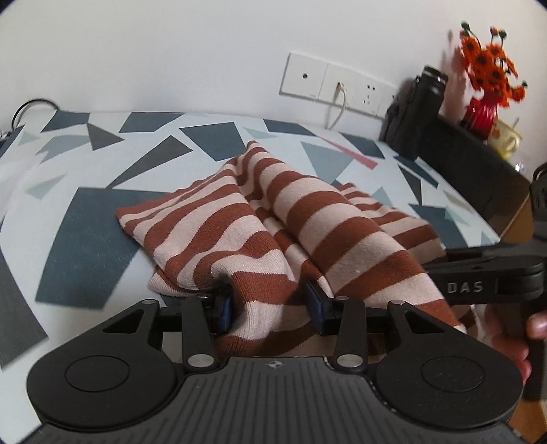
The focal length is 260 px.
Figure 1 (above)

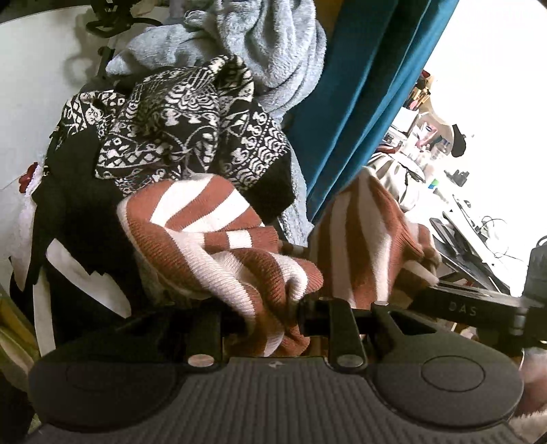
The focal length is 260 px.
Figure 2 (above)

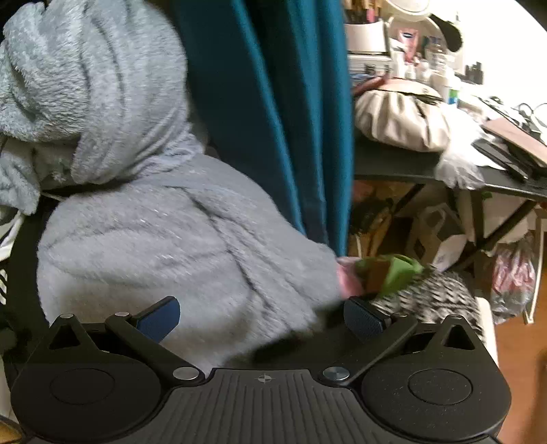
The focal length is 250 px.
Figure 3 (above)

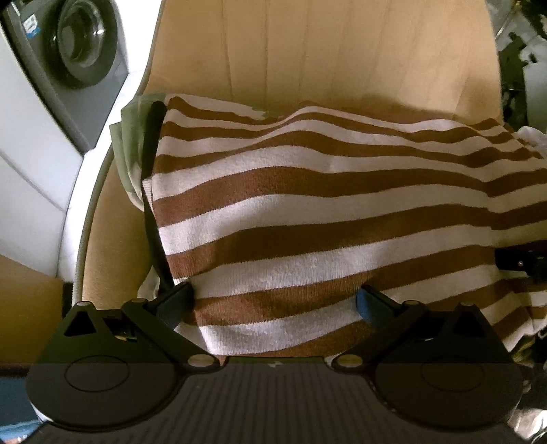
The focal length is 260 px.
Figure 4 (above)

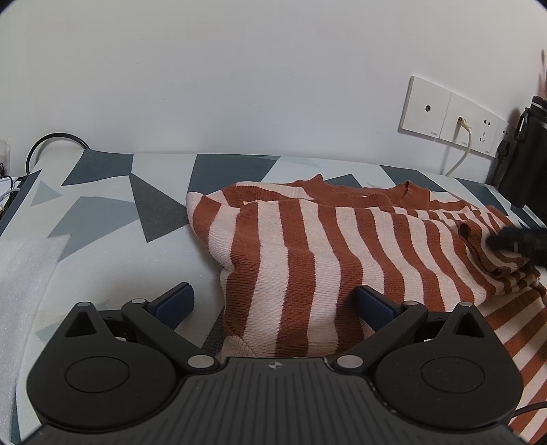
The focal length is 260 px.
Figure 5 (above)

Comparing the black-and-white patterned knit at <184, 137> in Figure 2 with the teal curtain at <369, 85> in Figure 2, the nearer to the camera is the black-and-white patterned knit.
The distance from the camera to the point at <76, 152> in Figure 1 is 269 mm.
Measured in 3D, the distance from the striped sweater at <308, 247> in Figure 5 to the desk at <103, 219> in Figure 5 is 190 mm.
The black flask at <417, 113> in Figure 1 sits 502 mm from the camera.
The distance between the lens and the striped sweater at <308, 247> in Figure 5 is 169 mm.
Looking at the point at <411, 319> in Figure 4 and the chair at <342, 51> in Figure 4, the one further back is the chair at <342, 51> in Figure 4.
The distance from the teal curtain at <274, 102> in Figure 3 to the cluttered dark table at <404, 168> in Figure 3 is 271 mm.
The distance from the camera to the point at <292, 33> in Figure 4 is 214 mm.
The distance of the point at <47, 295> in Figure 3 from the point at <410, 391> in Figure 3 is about 261 mm.
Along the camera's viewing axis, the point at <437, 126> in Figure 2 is 808 mm out.
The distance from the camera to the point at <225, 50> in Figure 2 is 265 mm.
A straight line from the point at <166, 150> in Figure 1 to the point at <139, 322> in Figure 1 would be 292 mm long.
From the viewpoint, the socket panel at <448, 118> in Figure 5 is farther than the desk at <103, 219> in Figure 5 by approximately 132 mm.
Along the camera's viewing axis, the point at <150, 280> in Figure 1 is 156 mm out.
